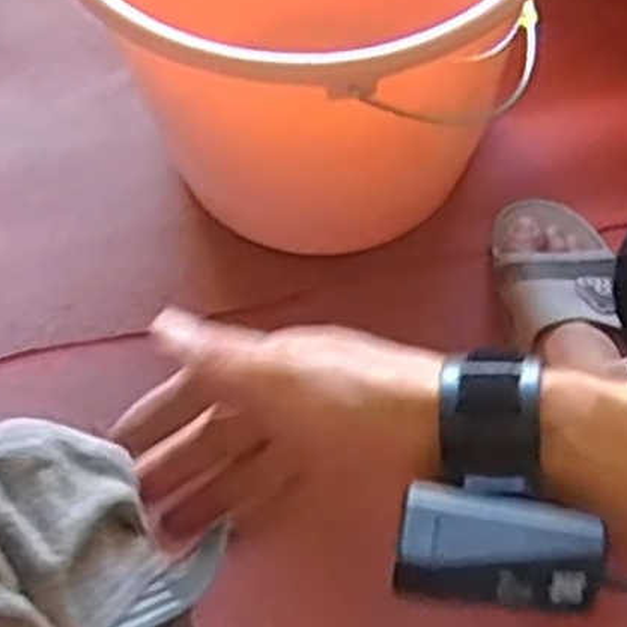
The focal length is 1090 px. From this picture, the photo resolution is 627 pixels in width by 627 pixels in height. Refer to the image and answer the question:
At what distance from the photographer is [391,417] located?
392mm

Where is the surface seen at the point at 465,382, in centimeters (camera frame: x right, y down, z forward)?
(5.4, 2.4, 38.7)

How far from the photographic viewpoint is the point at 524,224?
2.829 ft

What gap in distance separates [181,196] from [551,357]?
0.33 m

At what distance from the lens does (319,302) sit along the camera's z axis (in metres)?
0.89

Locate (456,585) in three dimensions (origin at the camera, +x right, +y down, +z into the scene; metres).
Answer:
(0.047, 0.089, 0.362)

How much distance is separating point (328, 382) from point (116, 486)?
0.335 feet

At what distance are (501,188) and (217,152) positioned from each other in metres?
0.26

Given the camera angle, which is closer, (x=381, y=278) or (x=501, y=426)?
(x=501, y=426)

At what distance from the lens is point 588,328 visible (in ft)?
2.53

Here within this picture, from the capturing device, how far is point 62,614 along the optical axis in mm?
397

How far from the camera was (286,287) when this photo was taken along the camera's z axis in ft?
2.92

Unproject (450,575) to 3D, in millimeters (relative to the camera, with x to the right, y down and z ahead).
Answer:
(45, 86, 360)

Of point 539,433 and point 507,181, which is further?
point 507,181

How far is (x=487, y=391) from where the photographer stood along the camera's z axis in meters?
0.38

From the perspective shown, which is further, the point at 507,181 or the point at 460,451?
the point at 507,181

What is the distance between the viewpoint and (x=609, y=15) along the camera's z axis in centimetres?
92.0

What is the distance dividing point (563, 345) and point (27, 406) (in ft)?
1.33

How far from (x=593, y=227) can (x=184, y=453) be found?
1.732 feet

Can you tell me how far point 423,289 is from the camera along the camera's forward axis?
2.913ft

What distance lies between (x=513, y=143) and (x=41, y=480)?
2.063ft
